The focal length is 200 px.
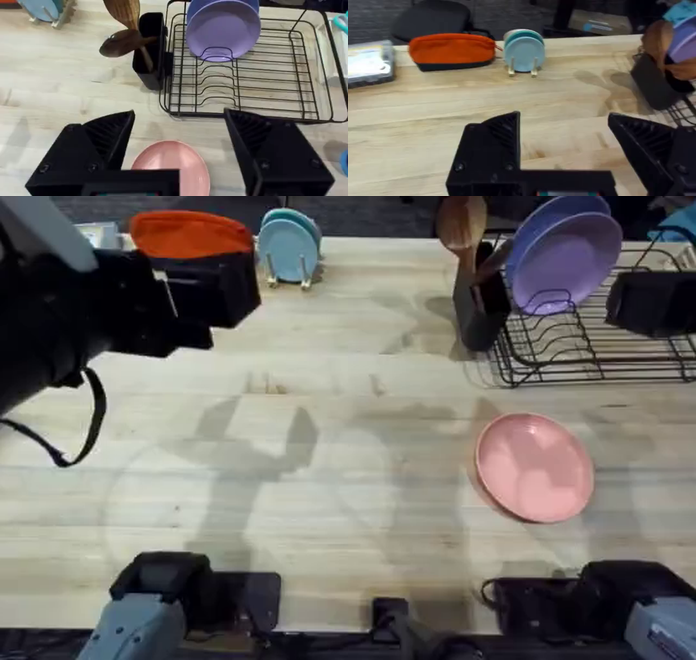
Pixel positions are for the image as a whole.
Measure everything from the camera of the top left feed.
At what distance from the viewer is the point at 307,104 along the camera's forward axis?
0.503 m

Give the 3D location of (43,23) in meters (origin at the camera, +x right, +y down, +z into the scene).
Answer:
(-0.394, -0.213, 0.586)

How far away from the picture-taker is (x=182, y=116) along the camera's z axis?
19.34 inches

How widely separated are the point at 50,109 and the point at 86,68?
0.134m

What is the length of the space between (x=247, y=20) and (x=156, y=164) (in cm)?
38.6

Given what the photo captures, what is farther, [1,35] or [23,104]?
[1,35]

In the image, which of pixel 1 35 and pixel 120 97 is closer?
pixel 120 97

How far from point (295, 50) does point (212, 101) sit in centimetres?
28.8

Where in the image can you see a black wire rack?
(245,81)

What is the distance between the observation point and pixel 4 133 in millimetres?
473

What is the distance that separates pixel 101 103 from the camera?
0.501 meters

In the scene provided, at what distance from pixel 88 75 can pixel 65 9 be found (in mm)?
227

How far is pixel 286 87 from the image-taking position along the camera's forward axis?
0.522 m

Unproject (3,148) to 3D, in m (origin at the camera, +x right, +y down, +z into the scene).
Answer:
(-0.403, 0.124, 0.461)

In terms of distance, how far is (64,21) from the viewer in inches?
23.15

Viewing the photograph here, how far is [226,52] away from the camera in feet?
1.715

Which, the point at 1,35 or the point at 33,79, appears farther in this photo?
the point at 1,35

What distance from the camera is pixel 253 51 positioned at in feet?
1.826
